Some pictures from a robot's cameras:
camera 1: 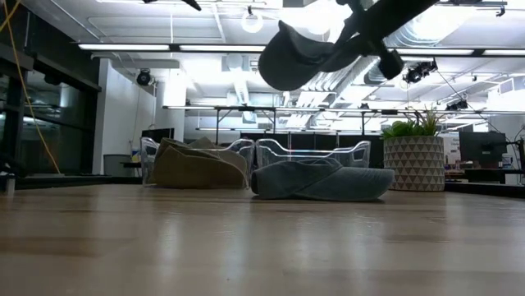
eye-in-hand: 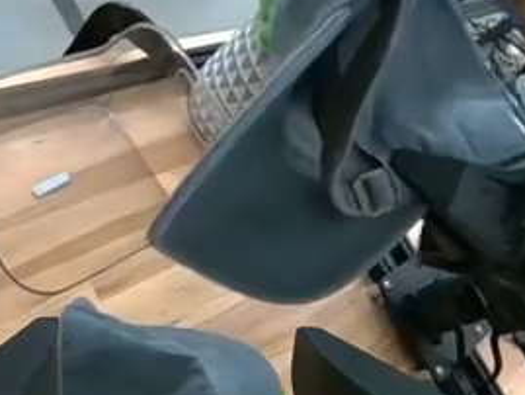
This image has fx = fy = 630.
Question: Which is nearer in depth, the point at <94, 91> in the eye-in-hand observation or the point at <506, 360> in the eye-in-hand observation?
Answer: Should be the point at <94, 91> in the eye-in-hand observation.

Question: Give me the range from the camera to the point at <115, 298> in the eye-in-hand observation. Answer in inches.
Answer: Roughly 21.3 inches.

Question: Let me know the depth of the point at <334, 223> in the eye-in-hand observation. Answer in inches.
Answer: Roughly 13.0 inches.

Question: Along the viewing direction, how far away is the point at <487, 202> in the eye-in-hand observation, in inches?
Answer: About 14.2 inches from the camera.

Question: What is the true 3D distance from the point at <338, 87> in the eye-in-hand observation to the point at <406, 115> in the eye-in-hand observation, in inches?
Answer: I'd say 3.5 inches.

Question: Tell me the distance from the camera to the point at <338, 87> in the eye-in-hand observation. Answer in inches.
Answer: It's roughly 11.1 inches from the lens.

